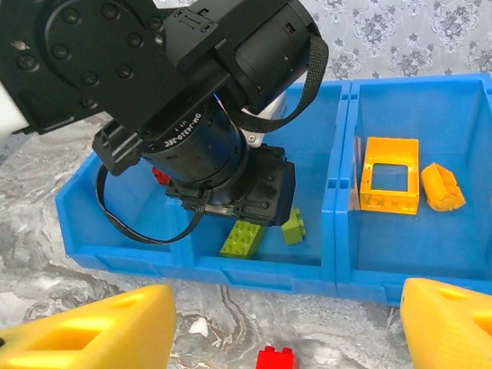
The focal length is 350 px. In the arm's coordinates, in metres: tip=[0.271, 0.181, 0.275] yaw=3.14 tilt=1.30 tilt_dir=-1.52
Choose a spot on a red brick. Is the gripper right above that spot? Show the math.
Red brick: pixel (276, 364)
Where the gripper would land: below the image
Offset right in the image ~ -0.057 m
Offset up in the image ~ 0.063 m
Image right, in the arm's axes = (cos(yaw), sin(yaw)) = (cos(3.14), sin(3.14)) = (-1.000, 0.002)
Image up, in the arm's axes = (-sin(yaw), cos(yaw)) = (-0.002, -1.000)
Move = offset right * image right + offset up * image up = -0.057 * (-1.000, 0.002) + 0.063 * (-0.002, -1.000) = (0.057, -0.063) m
Goal = tip + move = (0.271, 0.181) + (0.057, -0.063) = (0.328, 0.118) m
Length of the move = sqrt(0.057**2 + (-0.063)**2) = 0.085 m
Lined up (within 0.02 m)? 0.085 >= 0.02, so no
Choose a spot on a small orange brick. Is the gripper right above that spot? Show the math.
Small orange brick: pixel (442, 188)
Where the gripper would land: below the image
Offset right in the image ~ 0.132 m
Offset up in the image ~ 0.224 m
Image right, in the arm's axes = (cos(yaw), sin(yaw)) = (cos(3.14), sin(3.14)) = (-1.000, 0.002)
Image up, in the arm's axes = (-sin(yaw), cos(yaw)) = (-0.002, -1.000)
Move = offset right * image right + offset up * image up = 0.132 * (-1.000, 0.002) + 0.224 * (-0.002, -1.000) = (-0.132, -0.224) m
Goal = tip + move = (0.271, 0.181) + (-0.132, -0.224) = (0.139, -0.043) m
Length of the move = sqrt((-0.132)**2 + (-0.224)**2) = 0.260 m
Lined up (within 0.02 m)? 0.260 >= 0.02, so no
